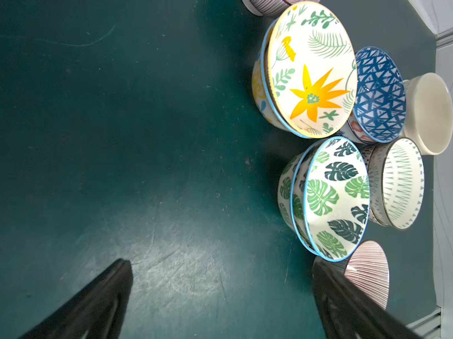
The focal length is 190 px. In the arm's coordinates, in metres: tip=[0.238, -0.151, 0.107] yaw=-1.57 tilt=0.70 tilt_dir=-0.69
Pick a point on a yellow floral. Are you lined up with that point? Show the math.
Yellow floral: pixel (316, 95)
Spot straight below the gripper: (174, 226)
Gap right in the picture ≈ 0.160 m
Gap up in the picture ≈ 0.136 m
Picture right, in the arm's axes = (cos(yaw), sin(yaw)) = (cos(-1.57), sin(-1.57)) = (0.001, -1.000)
Picture up, in the arm's axes = (-sin(yaw), cos(yaw)) = (1.000, 0.001)
Move = gap right × picture right + gap up × picture up = 0.160 × (0.001, -1.000) + 0.136 × (1.000, 0.001) = (0.136, -0.160) m
New position = tip + move = (0.238, -0.151) + (0.136, -0.160) = (0.374, -0.311) m
Length of the move = √(0.136² + (-0.160)²) = 0.210 m
Lined up (within 0.02 m)? 0.210 ≥ 0.02, so no
